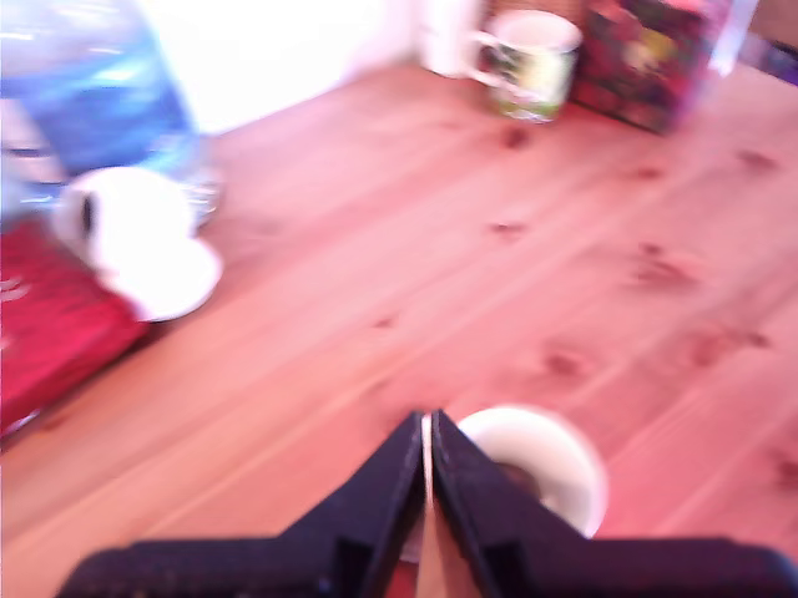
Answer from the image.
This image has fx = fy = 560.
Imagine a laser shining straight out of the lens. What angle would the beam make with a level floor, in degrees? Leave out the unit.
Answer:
49
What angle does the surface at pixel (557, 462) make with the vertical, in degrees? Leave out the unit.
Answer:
17
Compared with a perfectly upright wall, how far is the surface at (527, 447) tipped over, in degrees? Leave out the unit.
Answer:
14
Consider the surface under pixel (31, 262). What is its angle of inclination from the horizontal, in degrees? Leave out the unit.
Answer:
4
